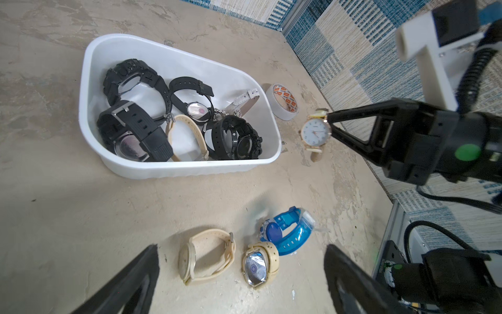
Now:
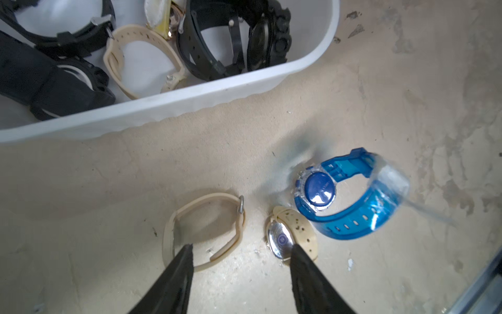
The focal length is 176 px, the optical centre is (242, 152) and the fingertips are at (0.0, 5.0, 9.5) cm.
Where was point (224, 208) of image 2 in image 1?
[216, 243]
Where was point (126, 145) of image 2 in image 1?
[155, 189]
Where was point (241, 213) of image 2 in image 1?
[232, 242]
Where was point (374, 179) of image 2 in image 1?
[301, 217]
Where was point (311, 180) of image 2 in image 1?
[269, 227]
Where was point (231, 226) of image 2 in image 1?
[220, 258]
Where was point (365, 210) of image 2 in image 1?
[296, 234]
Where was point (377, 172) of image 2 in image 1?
[301, 214]
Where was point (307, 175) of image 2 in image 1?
[266, 224]
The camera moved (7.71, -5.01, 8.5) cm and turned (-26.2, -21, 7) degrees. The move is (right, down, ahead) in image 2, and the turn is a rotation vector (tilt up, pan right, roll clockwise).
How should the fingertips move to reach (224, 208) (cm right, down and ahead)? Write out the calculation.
Same point in image 1: (216, 243)
Lens distortion: small
With the camera's turn undone = (216, 243) rotated by (26.2, 21, -7) degrees = (287, 154)
Shift in x = 287 − 224 = 63 px
Pixels from centre = 287 − 242 = 45 px
Depth = (focal length × move right − pixels from centre × move ahead) ÷ shift = (176 × 7.71 − 45 × 8.5) ÷ 63 = (1356.96 − 382.5) ÷ 63 = 974.46 ÷ 63 = 15.5 cm
Right of the camera ≈ -1.6 cm
Down from the camera ≈ 4.6 cm
From the fingertips = (right, down, depth) − fingertips = (-1.6, 4.6, 15.5) − (0.0, 5.0, 9.5) = (-1.6, -0.4, 6.0) cm
Between the fingers? no
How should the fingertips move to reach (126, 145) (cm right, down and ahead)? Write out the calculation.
Same point in image 1: (155, 189)
Lens distortion: small
With the camera's turn undone = (155, 189) rotated by (26.2, 21, -7) degrees = (226, 112)
Shift in x = 226 − 126 = 100 px
Pixels from centre = 226 − 242 = -16 px
Depth = (focal length × move right − pixels from centre × move ahead) ÷ shift = (176 × 7.71 − (-16) × 8.5) ÷ 100 = (1356.96 − (-136)) ÷ 100 = 1492.96 ÷ 100 = 14.9 cm
Right of the camera = (x − centre x) × depth ÷ focal length = (126 − 242) × 14.9 ÷ 176 = -9.8 cm
Down from the camera = (y − centre y) × depth ÷ focal length = (145 − 152) × 14.9 ÷ 176 = -0.6 cm
From the fingertips = (right, down, depth) − fingertips = (-9.8, -0.6, 14.9) − (0.0, 5.0, 9.5) = (-9.8, -5.6, 5.4) cm
Between the fingers? no
